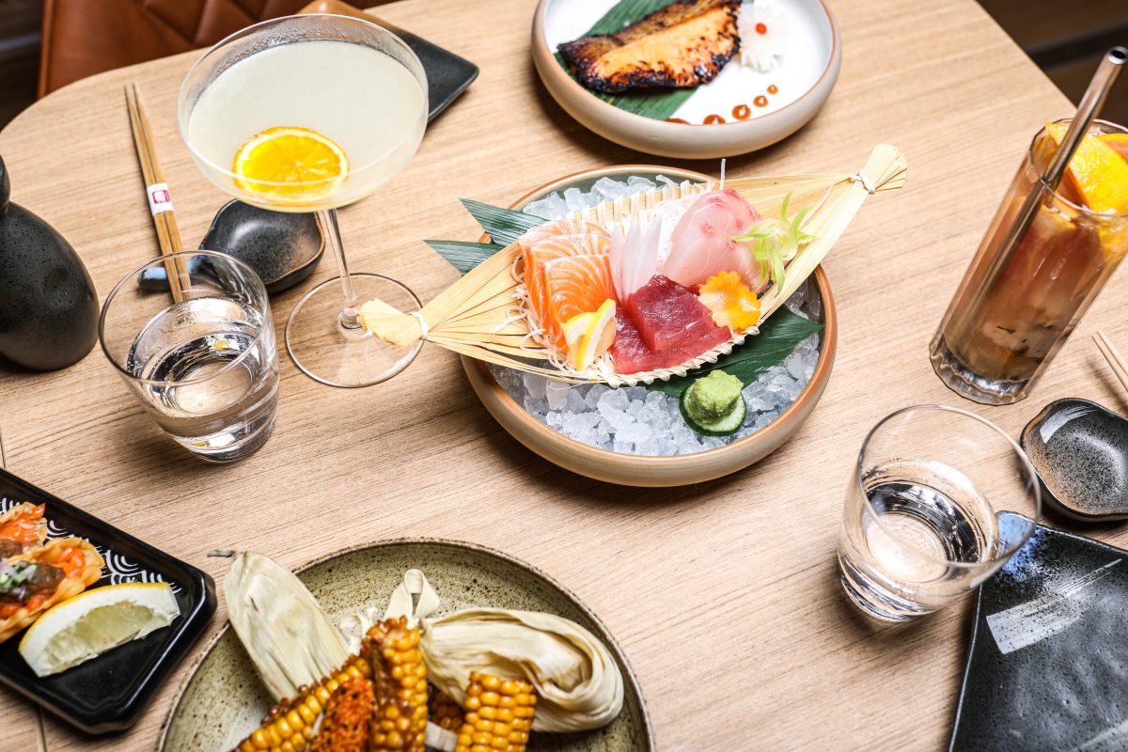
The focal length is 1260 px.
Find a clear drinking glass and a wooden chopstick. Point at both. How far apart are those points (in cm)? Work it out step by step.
Clear drinking glass: pixel (350, 136), depth ≈ 66.2 cm
Wooden chopstick: pixel (157, 192), depth ≈ 73.5 cm
Gap across the image ≈ 12.7 cm
Depth gap = 73.5 - 66.2 = 7.3 cm
Total distance = √(gap across the image² + depth gap²) = √(12.7² + 7.3²) = 14.6 cm
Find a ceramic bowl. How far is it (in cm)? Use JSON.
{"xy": [635, 462], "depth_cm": 62.3}
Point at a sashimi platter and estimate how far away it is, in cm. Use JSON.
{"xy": [645, 275], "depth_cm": 68.5}
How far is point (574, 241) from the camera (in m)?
0.69
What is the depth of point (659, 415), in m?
0.66
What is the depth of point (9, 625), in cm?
57.5
